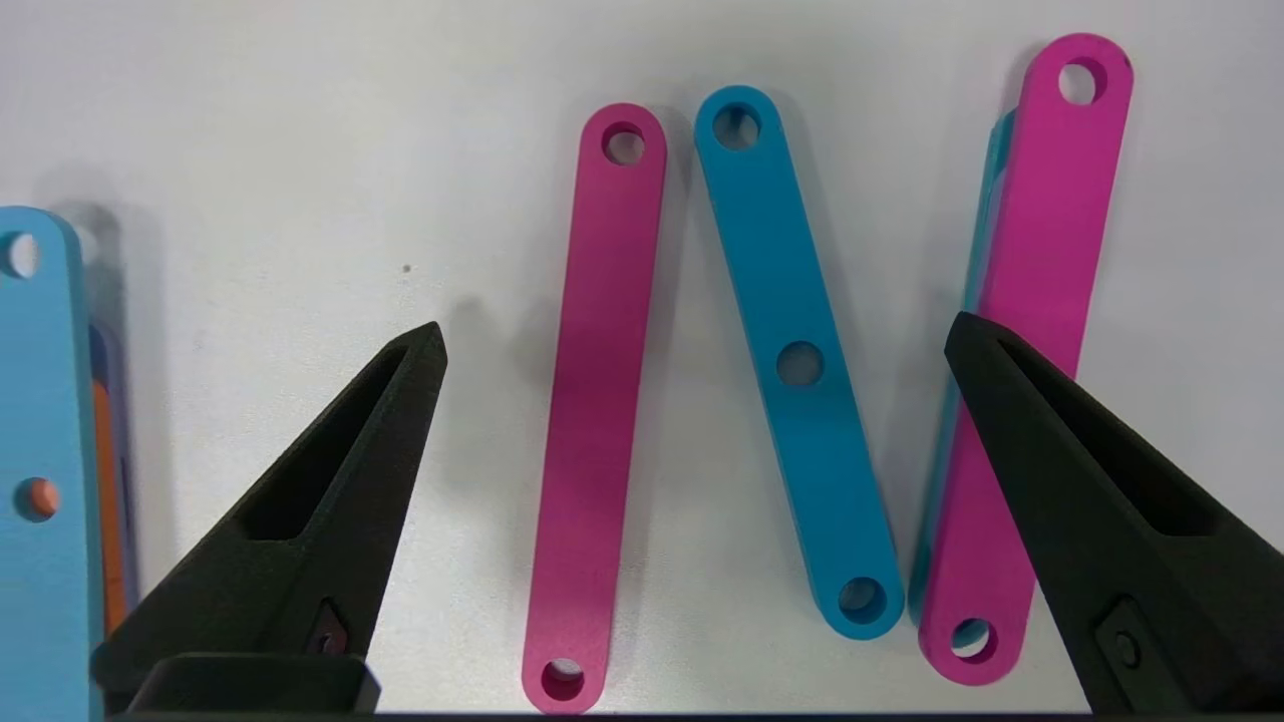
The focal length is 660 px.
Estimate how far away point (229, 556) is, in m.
0.07
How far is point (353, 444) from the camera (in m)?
0.09
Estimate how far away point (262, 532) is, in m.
0.08
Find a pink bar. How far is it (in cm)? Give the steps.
Location: (617, 189)
Opposite edges: (551, 404), (635, 414)
Apparent size = √((635 - 551)² + (414 - 404)²) = 85 px
Real size ≈ 1.8 cm
Distance = focal length × real size / apparent size = 660 × 1.8 / 85 = 14.0 cm
